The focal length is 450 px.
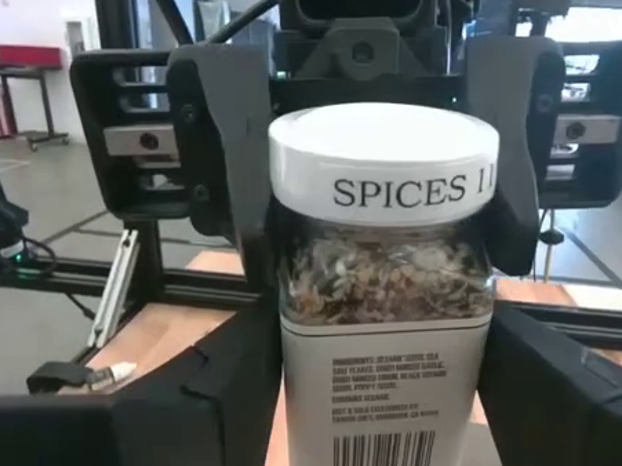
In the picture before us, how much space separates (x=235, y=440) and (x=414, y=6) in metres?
0.146

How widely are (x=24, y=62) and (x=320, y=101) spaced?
614.5 centimetres

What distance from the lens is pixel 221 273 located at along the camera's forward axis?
0.696 meters

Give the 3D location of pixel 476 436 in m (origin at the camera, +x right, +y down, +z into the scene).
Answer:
(0.144, 0.176, 0.376)

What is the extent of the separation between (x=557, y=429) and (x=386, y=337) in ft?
0.100

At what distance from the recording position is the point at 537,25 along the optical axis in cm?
116.4

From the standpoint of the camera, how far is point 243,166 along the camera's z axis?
0.100m

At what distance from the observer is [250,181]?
0.313ft

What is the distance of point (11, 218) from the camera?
66.6 centimetres

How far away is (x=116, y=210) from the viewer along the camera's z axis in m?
0.161

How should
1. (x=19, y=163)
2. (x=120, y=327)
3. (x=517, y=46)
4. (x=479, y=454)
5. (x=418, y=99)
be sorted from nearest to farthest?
1. (x=517, y=46)
2. (x=418, y=99)
3. (x=479, y=454)
4. (x=120, y=327)
5. (x=19, y=163)

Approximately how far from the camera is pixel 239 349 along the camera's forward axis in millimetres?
75

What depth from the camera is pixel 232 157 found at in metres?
0.104

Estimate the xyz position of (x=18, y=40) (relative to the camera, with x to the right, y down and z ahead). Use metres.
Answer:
(-3.149, -2.082, 5.039)

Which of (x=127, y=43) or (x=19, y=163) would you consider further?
(x=19, y=163)

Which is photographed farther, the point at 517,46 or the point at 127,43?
the point at 127,43

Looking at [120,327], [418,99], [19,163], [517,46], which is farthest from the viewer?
[19,163]

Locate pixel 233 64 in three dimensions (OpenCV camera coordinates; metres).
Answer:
(-0.021, -0.047, 0.127)

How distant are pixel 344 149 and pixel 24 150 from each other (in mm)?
6062

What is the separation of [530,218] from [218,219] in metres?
0.098

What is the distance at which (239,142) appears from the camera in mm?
109

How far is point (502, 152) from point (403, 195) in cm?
4.1
